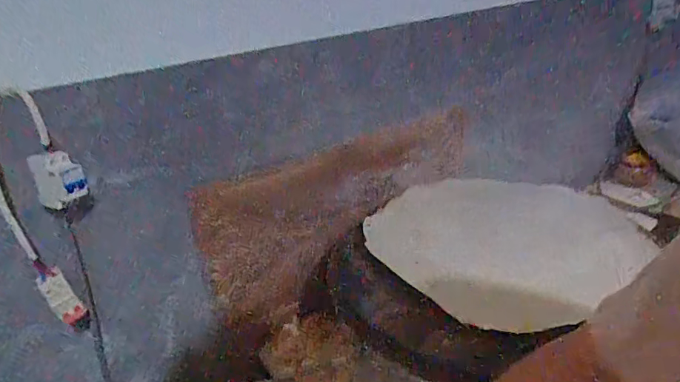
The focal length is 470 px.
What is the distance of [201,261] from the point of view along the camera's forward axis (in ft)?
2.767

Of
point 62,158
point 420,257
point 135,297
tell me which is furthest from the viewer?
point 135,297

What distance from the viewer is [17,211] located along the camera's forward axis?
27.92 inches

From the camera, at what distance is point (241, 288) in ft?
2.886

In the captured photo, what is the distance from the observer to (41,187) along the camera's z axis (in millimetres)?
656

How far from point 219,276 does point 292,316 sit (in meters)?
0.164

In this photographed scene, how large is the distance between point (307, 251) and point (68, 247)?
1.292 feet

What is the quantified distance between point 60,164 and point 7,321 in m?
0.335

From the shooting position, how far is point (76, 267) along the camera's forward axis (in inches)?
30.90

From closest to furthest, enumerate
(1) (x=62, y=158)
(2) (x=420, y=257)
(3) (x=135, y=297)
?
(1) (x=62, y=158) < (2) (x=420, y=257) < (3) (x=135, y=297)

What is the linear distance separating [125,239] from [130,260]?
46mm

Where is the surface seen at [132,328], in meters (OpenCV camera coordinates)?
(-0.383, 0.253, 0.866)

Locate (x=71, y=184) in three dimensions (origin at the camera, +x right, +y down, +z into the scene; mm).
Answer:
(-374, -9, 654)

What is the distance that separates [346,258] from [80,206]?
450 millimetres

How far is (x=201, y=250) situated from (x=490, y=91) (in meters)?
0.575

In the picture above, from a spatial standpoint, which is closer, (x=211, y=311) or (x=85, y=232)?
(x=85, y=232)

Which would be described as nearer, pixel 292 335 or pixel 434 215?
pixel 434 215

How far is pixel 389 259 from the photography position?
78.0cm

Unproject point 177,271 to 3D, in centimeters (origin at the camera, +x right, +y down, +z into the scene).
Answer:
(-29.2, 14.4, 84.4)

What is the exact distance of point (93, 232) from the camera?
2.522 feet

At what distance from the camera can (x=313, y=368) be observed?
3.013 feet

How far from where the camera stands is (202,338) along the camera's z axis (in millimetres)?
906
